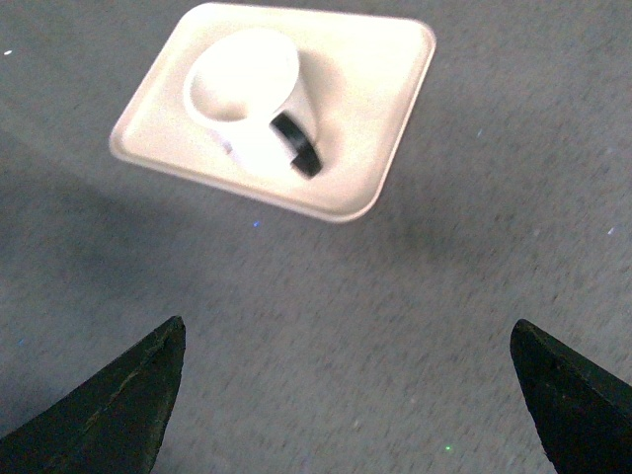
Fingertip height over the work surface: 20.5 cm
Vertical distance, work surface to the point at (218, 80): 6.1 cm
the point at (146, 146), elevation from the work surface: 0.0 cm
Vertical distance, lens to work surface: 30.6 cm
